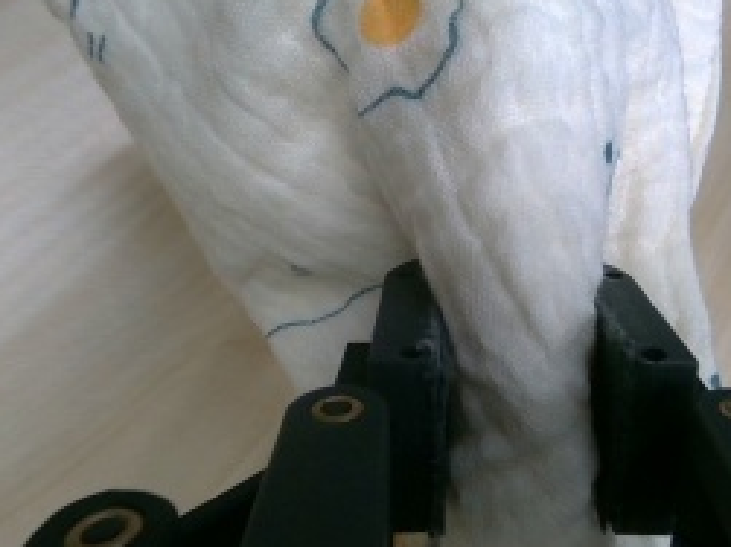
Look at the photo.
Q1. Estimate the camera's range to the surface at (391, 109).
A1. 84 mm

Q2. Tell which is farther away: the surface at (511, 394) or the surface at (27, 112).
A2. The surface at (27, 112)

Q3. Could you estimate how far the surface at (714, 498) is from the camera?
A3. 59 mm

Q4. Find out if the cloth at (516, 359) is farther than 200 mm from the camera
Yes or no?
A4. No

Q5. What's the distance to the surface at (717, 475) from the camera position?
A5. 59 mm

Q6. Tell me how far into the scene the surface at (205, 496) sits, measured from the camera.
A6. 165 mm

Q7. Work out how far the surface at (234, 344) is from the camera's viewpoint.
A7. 175 mm

